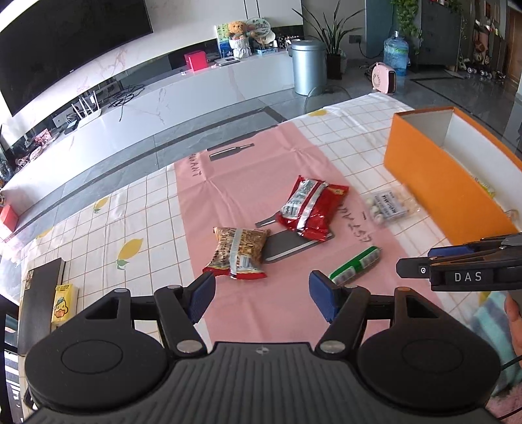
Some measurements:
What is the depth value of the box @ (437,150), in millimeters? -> About 278 millimeters
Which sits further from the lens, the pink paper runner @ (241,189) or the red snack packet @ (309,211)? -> The pink paper runner
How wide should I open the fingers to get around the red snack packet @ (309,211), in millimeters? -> About 72 millimeters
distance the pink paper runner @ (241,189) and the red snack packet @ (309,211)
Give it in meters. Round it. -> About 0.14 meters
